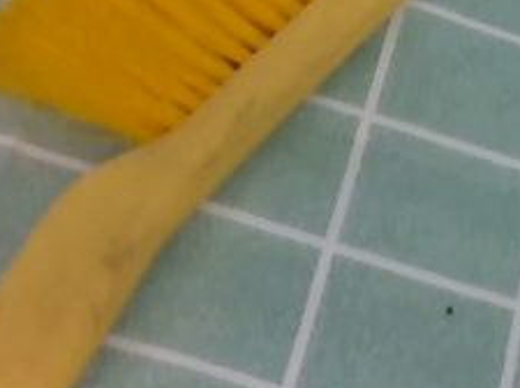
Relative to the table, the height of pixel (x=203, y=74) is 15 millimetres.
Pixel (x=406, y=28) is 0 millimetres above the table.
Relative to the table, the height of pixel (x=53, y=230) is 18 millimetres.
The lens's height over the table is 278 millimetres.
